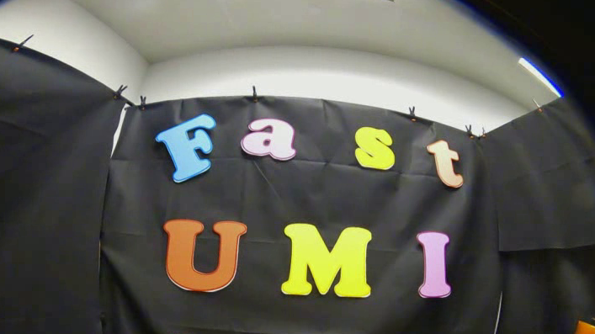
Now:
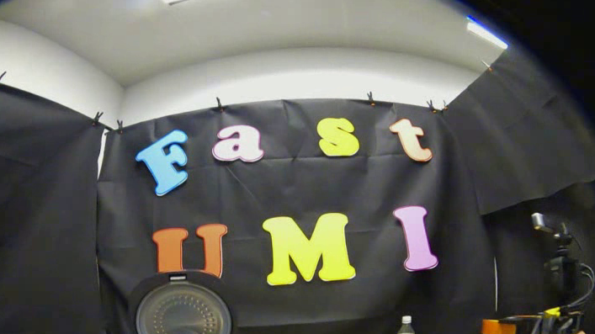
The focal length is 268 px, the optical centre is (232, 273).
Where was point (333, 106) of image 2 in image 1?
[374, 115]
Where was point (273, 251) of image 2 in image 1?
[291, 259]
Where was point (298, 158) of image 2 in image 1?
[331, 164]
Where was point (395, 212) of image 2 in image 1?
[419, 236]
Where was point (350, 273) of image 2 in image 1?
[365, 291]
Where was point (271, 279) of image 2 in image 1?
[285, 288]
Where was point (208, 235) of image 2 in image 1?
[225, 232]
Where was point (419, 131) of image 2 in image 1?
[455, 156]
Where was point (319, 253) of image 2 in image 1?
[338, 267]
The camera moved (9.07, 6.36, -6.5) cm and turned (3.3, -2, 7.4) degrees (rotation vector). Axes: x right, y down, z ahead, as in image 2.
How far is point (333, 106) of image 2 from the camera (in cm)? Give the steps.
In image 1: (374, 115)
Lens distortion: too large to triangulate
Estimated depth ≈ 102.1 cm
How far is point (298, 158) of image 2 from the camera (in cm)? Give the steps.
In image 1: (331, 164)
Lens distortion: too large to triangulate
Estimated depth ≈ 105.5 cm
